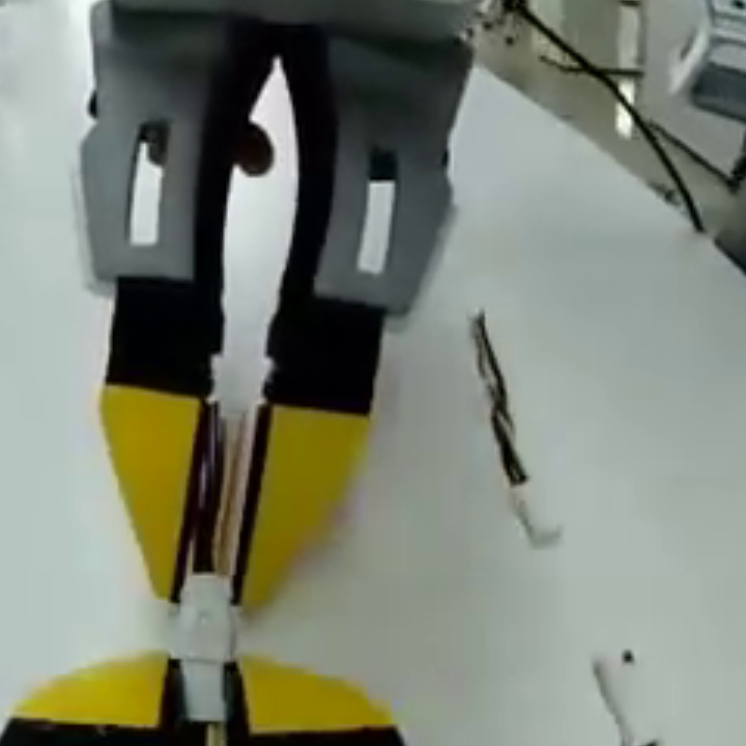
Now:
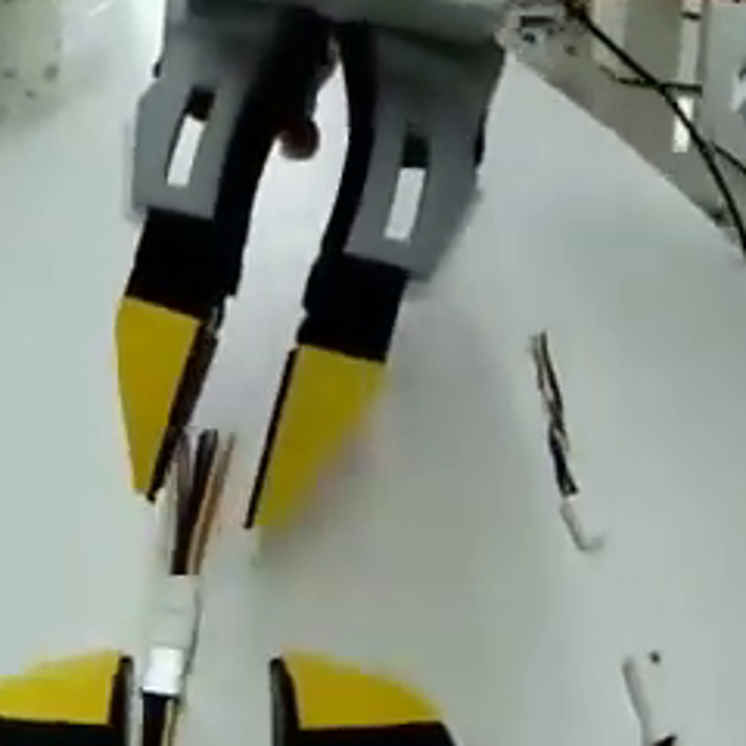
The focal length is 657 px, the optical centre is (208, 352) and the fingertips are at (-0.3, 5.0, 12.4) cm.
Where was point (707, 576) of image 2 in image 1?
[677, 565]
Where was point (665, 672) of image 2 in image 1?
[640, 672]
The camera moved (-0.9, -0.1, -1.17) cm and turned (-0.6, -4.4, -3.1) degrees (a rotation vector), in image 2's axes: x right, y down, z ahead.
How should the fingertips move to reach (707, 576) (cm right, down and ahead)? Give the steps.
Match in image 1: (677, 565)
Lens distortion: too large to triangulate
Depth ≈ 14.3 cm
Right of the camera ≈ 14.7 cm
Down from the camera ≈ 6.6 cm
Offset = (right, down, depth) − fingertips = (14.7, 6.6, 14.3) − (-0.3, 5.0, 12.4) = (15.0, 1.6, 1.9) cm
Would closing now pinch that exact spot? no
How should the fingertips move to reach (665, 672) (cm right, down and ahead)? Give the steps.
Match in image 1: (640, 672)
Lens distortion: too large to triangulate
Depth ≈ 12.6 cm
Right of the camera ≈ 12.0 cm
Down from the camera ≈ 8.4 cm
Offset = (right, down, depth) − fingertips = (12.0, 8.4, 12.6) − (-0.3, 5.0, 12.4) = (12.3, 3.4, 0.2) cm
Would closing now pinch that exact spot? no
